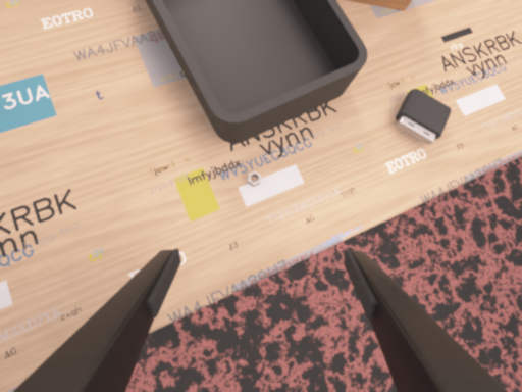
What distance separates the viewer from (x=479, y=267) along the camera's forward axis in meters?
1.08

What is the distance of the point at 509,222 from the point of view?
3.714ft

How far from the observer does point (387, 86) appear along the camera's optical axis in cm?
21.1

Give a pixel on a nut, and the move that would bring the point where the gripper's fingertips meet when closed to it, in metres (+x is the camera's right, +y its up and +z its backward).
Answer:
(254, 183), offset (-0.005, 0.039, -0.061)

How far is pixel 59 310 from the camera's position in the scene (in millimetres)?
155

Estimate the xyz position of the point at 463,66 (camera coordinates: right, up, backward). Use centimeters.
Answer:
(18.9, 12.0, -22.3)

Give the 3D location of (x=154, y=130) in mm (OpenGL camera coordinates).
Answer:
(-81, 49, -183)

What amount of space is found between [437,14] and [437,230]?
3.648 feet

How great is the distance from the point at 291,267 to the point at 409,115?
87.6 centimetres

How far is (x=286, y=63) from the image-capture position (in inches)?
7.93

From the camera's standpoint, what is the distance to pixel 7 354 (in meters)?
0.15

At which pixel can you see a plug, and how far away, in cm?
(422, 116), 19.5 cm

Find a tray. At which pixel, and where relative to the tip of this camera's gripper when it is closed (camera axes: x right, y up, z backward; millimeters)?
(260, 58), offset (-1, 143, -82)

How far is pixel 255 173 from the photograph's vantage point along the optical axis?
0.589 feet

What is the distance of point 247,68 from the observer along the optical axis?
7.74 inches

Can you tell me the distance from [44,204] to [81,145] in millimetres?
48

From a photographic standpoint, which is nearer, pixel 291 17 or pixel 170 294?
pixel 170 294

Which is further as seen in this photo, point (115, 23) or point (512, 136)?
point (512, 136)

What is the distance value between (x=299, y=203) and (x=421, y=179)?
0.11 meters

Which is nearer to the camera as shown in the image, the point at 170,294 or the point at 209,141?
the point at 170,294
